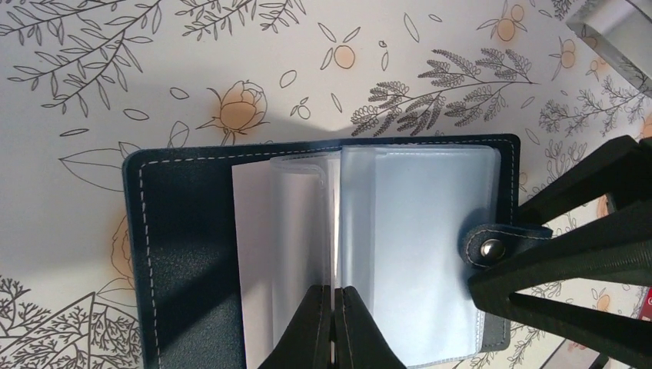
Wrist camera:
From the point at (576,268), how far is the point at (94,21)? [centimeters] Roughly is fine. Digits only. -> 18
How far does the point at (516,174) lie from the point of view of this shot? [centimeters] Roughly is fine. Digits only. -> 14
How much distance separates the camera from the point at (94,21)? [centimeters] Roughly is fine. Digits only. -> 10
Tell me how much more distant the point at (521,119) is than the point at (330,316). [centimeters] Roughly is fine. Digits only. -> 9
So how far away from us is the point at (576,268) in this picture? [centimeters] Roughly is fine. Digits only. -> 11
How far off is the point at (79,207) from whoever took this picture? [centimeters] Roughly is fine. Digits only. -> 11
